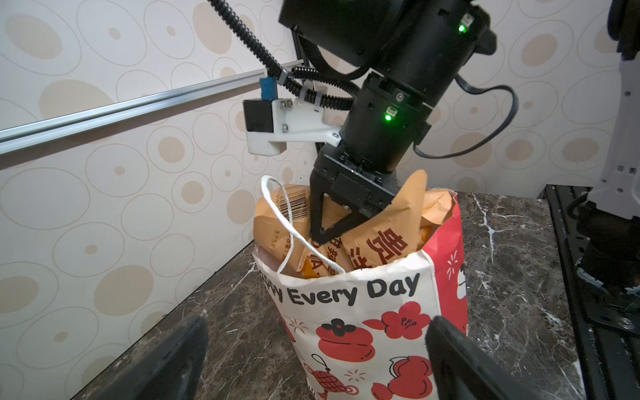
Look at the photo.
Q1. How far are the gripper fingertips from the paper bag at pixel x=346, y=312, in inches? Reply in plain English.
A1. Straight-line range from the fingertips to the paper bag at pixel x=346, y=312: 4.1 inches.

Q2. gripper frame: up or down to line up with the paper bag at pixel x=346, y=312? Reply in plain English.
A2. For pointing at the paper bag at pixel x=346, y=312, the required vertical shift in the gripper's frame is down.

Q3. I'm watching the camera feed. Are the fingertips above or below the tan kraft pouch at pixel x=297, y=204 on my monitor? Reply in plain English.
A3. In the picture, the fingertips are below the tan kraft pouch at pixel x=297, y=204.

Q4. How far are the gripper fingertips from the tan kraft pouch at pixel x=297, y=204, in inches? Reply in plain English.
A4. Straight-line range from the fingertips to the tan kraft pouch at pixel x=297, y=204: 5.5 inches.

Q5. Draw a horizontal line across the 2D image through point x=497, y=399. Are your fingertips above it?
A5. Yes.

